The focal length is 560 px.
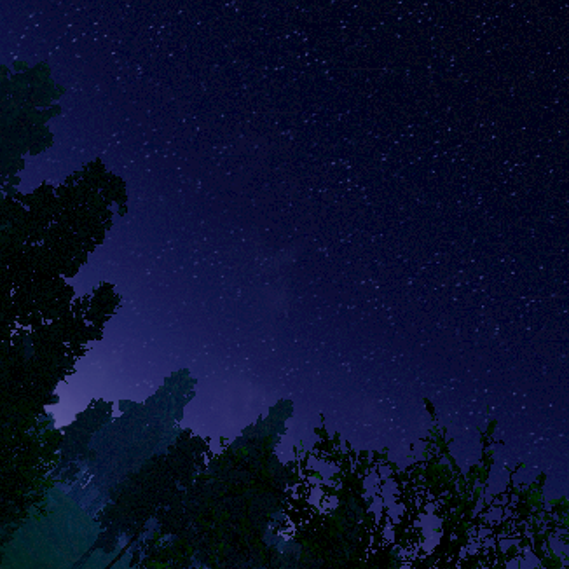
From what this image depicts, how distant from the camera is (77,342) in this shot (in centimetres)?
6759

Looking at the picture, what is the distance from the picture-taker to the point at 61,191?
2798 inches

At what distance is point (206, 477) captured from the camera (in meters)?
17.1

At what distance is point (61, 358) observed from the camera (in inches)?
2762

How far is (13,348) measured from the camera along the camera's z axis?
214 ft

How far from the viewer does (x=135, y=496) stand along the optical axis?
2991 inches

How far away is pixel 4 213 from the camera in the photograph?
216 feet

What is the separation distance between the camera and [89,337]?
71.2 m

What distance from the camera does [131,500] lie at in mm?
74898
